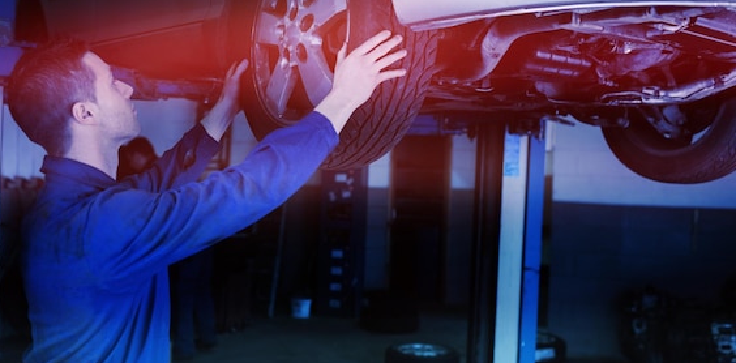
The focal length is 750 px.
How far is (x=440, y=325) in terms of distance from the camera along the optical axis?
773 centimetres

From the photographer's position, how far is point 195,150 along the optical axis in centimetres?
229

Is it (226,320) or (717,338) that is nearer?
(717,338)

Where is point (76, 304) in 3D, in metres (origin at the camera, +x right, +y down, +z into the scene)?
(-0.62, 0.26, 1.60)

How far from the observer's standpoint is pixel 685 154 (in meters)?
3.20

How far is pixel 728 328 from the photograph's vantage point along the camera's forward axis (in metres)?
5.49

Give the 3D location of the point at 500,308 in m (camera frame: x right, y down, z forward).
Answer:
(0.79, 0.75, 4.46)

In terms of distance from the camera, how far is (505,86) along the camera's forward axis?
2.90 meters

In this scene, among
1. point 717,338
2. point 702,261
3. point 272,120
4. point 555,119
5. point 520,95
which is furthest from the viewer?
point 702,261

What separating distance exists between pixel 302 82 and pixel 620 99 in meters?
1.21

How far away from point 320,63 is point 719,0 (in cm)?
107

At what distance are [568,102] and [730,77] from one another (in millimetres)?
601

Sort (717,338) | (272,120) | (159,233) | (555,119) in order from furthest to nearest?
1. (717,338)
2. (555,119)
3. (272,120)
4. (159,233)

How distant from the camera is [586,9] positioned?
176cm

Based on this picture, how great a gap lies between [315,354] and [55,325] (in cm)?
493

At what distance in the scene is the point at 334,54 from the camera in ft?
7.33

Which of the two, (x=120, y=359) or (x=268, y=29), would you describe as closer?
(x=120, y=359)

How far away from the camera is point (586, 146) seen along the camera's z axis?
7090mm

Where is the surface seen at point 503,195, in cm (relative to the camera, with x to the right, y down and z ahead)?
(79, 8, 441)

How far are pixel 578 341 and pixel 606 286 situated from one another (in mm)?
571

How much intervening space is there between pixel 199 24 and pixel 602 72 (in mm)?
1569

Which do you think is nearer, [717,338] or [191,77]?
[191,77]

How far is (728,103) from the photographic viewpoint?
308cm
